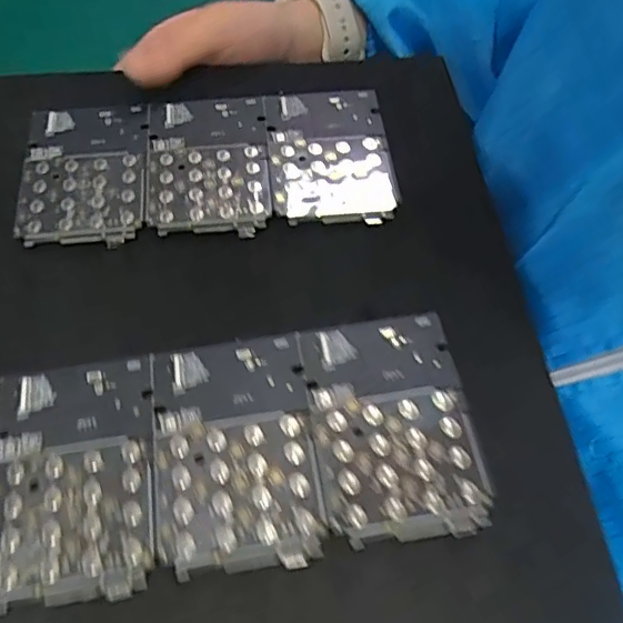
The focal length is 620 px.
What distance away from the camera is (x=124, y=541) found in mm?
201

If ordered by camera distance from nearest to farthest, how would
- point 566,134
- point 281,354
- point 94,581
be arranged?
point 94,581
point 281,354
point 566,134

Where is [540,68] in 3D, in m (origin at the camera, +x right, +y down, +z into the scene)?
(0.099, -0.105, 0.269)

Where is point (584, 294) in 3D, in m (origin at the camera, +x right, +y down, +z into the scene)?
(0.107, -0.007, 0.245)

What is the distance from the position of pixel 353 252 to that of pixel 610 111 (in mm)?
117

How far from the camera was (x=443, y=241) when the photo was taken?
289 millimetres

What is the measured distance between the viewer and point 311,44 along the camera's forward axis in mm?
335

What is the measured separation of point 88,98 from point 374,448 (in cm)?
22.5

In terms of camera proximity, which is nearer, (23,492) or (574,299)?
(23,492)

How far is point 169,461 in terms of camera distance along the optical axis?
21.5 cm

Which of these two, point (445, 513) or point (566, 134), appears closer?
point (445, 513)

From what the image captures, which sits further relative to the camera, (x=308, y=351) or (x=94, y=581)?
(x=308, y=351)

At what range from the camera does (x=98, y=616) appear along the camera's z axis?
19.0 cm

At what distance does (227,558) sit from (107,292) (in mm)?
121

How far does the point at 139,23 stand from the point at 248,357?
2.272 ft

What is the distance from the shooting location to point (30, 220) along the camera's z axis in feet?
0.87

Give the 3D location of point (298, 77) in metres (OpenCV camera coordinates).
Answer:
(-0.007, -0.119, 0.316)

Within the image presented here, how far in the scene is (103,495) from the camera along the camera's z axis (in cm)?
20.8

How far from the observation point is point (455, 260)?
29.2 centimetres

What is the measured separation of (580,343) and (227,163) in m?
0.17

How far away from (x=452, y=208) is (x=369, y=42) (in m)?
0.12

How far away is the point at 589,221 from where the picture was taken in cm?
24.8

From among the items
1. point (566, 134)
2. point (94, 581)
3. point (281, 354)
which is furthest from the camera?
point (566, 134)
